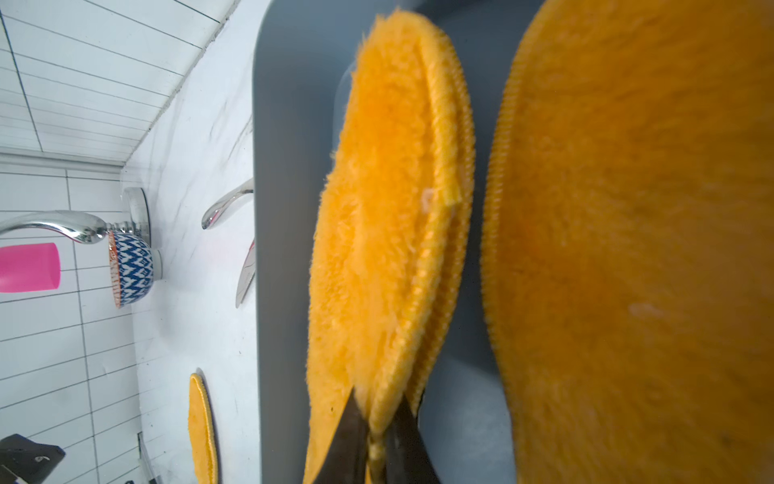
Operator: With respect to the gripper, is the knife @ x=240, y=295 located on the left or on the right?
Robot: Left.
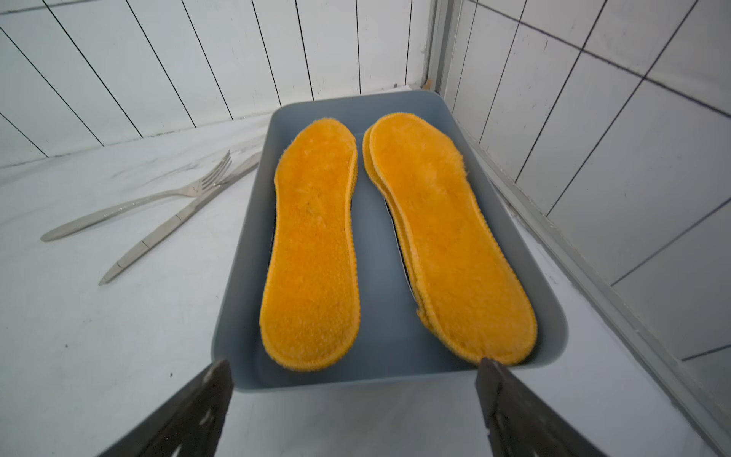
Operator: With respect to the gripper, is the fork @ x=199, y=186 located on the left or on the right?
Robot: Left.
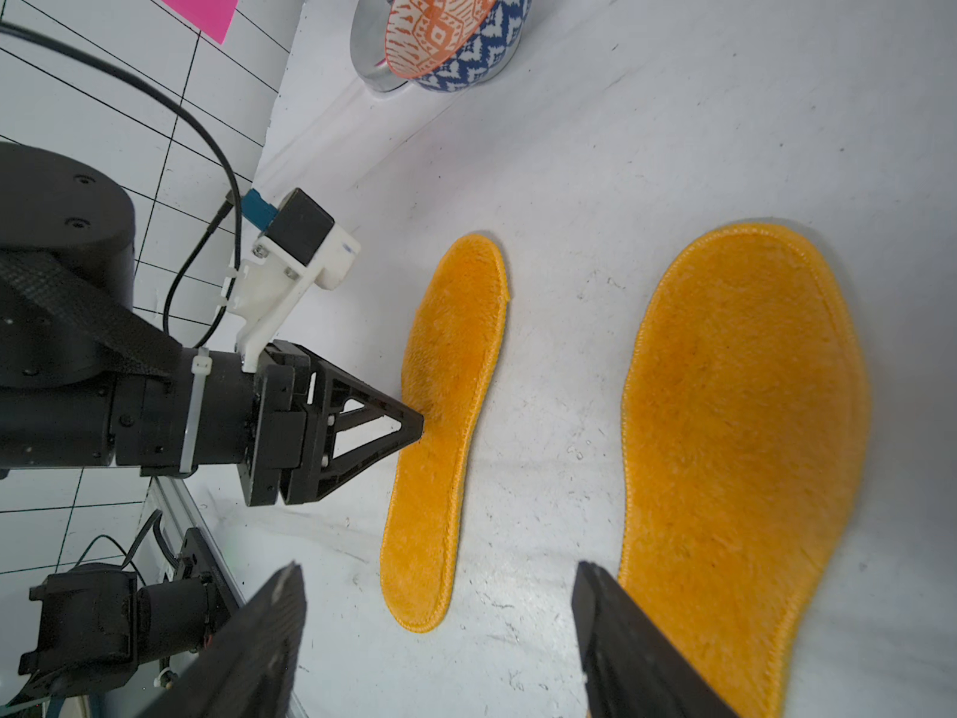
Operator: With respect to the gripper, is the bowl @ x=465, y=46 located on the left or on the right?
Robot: Right.
